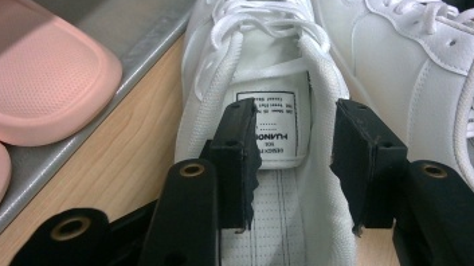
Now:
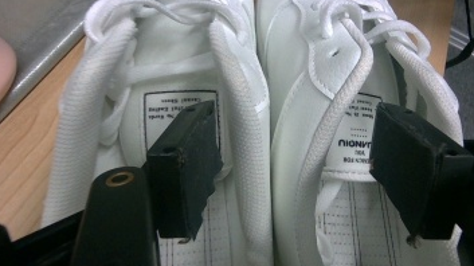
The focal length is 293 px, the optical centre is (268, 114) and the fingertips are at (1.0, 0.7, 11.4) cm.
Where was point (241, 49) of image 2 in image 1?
[324, 56]
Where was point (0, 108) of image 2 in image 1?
[108, 106]
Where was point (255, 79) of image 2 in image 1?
[341, 78]
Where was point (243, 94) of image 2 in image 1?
[335, 88]
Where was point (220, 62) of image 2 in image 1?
[317, 64]
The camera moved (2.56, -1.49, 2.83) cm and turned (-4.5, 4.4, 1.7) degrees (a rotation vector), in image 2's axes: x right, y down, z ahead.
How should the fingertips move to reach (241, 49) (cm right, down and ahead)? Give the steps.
In image 1: (324, 56)
Lens distortion: small
Corrected for the turn = (324, 56) rotated by (4.5, -4.4, -1.7) degrees = (300, 31)
Shift in x = 300 - 241 = 59 px
Pixels from centre = 300 - 268 = 32 px
Depth = (focal length × move right - pixels from centre × move ahead) / shift = (293 × 2.56 - 32 × 2.83) / 59 = (750.08 - 90.56) / 59 = 659.52 / 59 = 11.2 cm
Right of the camera = (x - centre x) × depth / focal length = (241 - 268) × 11.2 / 293 = -1.0 cm
Down from the camera = (y - centre y) × depth / focal length = (49 - 114) × 11.2 / 293 = -2.5 cm
From the fingertips = (right, down, depth) - fingertips = (-1.0, -2.5, 11.2) - (1.0, 0.7, 11.4) = (-2.0, -3.2, -0.2) cm
Between the fingers? no
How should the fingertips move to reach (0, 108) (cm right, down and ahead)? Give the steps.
In image 1: (108, 106)
Lens distortion: small
Corrected for the turn = (108, 106) rotated by (4.5, -4.4, -1.7) degrees = (76, 87)
Shift in x = 76 - 0 = 76 px
Pixels from centre = 76 - 268 = -192 px
Depth = (focal length × move right - pixels from centre × move ahead) / shift = (293 × 2.56 - (-192) × 2.83) / 76 = (750.08 - (-543.36)) / 76 = 1293.44 / 76 = 17.0 cm
Right of the camera ≈ -15.8 cm
Down from the camera ≈ -0.4 cm
From the fingertips = (right, down, depth) - fingertips = (-15.8, -0.4, 17.0) - (1.0, 0.7, 11.4) = (-16.8, -1.1, 5.6) cm
Between the fingers? no
